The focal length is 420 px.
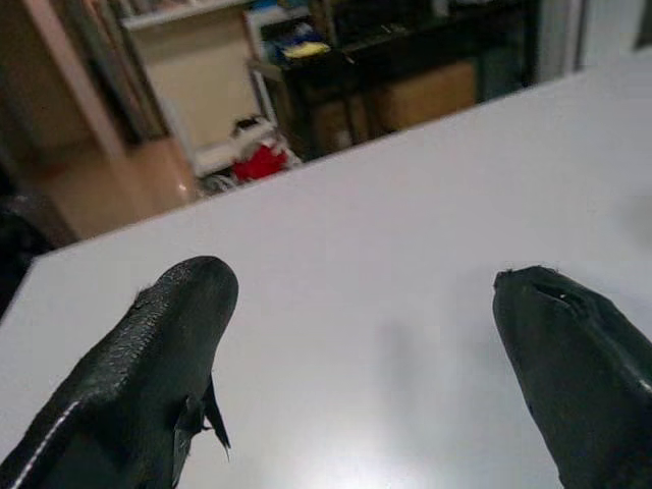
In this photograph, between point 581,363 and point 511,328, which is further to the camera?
point 511,328

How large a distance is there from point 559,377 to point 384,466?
0.160 meters

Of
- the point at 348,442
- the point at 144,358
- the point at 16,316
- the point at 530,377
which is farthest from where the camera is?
the point at 16,316

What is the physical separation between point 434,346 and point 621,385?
20.5 centimetres

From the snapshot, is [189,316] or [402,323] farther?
[402,323]

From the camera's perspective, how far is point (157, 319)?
70 mm

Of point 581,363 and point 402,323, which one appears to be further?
point 402,323

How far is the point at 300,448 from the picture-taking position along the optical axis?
22.5 cm

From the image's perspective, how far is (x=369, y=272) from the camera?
1.116 ft

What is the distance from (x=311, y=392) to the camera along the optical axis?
25.4 cm

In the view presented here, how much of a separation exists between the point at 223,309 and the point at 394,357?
192 millimetres

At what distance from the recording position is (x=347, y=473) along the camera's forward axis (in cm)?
20.9

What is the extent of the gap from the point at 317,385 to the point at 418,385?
0.062m

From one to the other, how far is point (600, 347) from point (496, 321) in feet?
0.111

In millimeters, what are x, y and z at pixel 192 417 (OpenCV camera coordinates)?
(-25, 31, 74)

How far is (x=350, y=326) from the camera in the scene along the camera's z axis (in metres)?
0.294

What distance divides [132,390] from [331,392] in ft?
0.670

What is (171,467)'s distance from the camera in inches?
2.76

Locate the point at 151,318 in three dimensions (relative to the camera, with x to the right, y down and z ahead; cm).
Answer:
(-3.0, 1.2, 7.0)

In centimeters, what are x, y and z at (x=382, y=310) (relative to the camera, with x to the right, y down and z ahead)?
(3.7, 4.7, 30.0)

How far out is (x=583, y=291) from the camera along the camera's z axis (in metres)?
0.077

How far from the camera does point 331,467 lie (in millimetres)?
214

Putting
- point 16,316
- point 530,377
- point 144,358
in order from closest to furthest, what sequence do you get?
point 144,358, point 530,377, point 16,316
